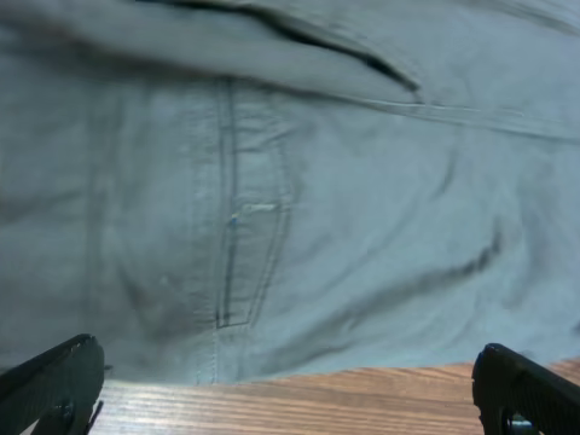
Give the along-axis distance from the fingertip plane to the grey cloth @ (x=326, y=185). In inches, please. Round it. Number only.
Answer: 6
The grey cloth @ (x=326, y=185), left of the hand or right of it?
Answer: right
